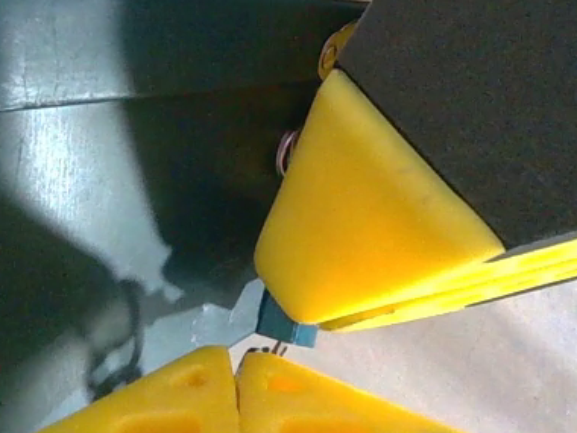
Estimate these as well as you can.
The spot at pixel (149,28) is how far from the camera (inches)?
It's about 2.8 in away.

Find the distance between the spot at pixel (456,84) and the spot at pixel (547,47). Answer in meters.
Somewhere around 0.012 m.

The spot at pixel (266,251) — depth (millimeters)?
Depth: 101 mm.

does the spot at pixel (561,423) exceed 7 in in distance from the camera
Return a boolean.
True

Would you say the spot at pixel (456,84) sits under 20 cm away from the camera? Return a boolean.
True

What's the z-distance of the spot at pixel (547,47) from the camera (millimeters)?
The depth is 80 mm.

